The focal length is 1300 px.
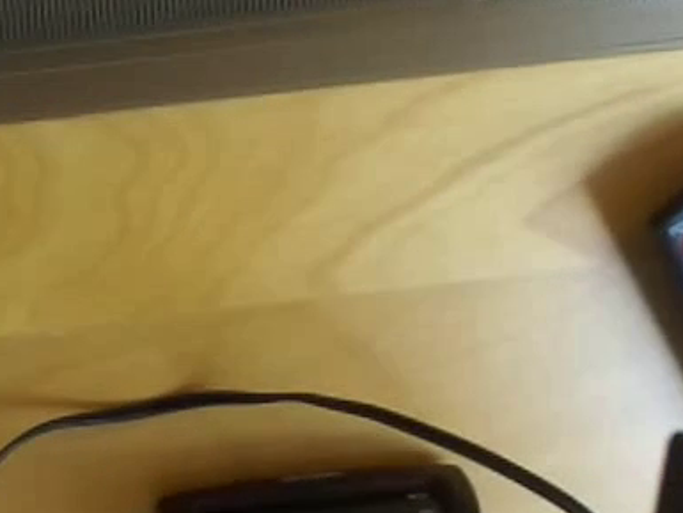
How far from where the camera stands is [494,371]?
0.44m

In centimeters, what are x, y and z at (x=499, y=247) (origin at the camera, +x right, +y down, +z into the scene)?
(4.7, -0.2, 42.9)

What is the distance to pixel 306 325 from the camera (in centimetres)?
41.8

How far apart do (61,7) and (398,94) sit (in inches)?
30.80

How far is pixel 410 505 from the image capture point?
414 millimetres

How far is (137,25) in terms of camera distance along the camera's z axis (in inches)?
45.14

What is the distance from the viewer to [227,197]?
403 mm

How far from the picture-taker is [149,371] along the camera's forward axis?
0.41m

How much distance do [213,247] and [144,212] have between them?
0.02 meters

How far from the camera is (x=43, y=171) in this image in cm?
38.8

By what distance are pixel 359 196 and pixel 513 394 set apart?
8.5cm

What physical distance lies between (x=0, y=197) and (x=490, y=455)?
0.589 feet

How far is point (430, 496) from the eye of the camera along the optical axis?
420 mm

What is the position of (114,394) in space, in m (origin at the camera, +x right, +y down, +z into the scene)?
(-0.071, 0.044, 0.407)

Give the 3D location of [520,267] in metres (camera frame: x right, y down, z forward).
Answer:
(0.054, 0.004, 0.432)

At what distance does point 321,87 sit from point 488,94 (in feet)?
0.17

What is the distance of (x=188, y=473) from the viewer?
418 millimetres
